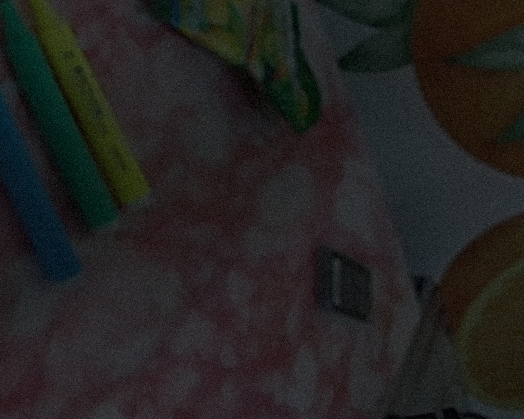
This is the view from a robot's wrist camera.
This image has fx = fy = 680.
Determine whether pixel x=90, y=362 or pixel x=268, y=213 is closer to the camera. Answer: Pixel x=90, y=362
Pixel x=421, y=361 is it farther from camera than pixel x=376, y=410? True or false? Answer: True
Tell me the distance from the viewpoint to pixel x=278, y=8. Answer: Approx. 0.456 m
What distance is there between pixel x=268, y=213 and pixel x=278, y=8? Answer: Approx. 0.141 m
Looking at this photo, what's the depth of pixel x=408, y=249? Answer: Approx. 0.750 m
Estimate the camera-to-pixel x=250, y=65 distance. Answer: Approx. 0.414 m
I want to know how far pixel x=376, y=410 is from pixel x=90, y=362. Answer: Approx. 0.332 m
